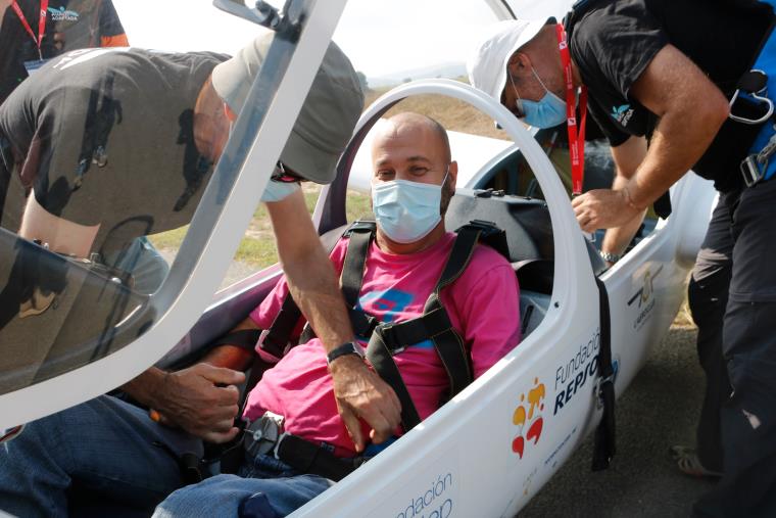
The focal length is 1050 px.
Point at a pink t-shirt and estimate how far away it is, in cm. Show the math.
Pixel: (394, 302)
Endpoints: (245, 411), (513, 274)
Span in pixels = √((513 - 245)² + (411 - 274)²) = 301 px
True span ≈ 62.4 cm
Depth = focal length × true span / span in pixels = 1050 × 62.4 / 301 = 217.7 cm
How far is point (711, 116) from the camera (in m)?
2.091
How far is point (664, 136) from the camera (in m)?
2.151
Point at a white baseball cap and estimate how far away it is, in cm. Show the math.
Pixel: (499, 52)
Endpoints: (474, 86), (526, 19)
Span in pixels = √((526 - 474)² + (86 - 19)²) = 85 px
True span ≈ 18.9 cm
Depth = focal length × true span / span in pixels = 1050 × 18.9 / 85 = 233.5 cm
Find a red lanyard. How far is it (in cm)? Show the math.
Pixel: (572, 115)
Endpoints: (560, 24), (580, 193)
Span in pixels = √((580 - 560)² + (193 - 24)²) = 170 px
True span ≈ 39.5 cm
Depth = focal length × true span / span in pixels = 1050 × 39.5 / 170 = 244.0 cm
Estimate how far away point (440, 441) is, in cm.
187.4
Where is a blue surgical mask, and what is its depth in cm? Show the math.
Pixel: (406, 208)
Endpoints: (374, 209), (439, 206)
Span in pixels = √((439 - 374)² + (209 - 206)²) = 65 px
True span ≈ 14.0 cm
Depth = focal length × true span / span in pixels = 1050 × 14.0 / 65 = 226.2 cm
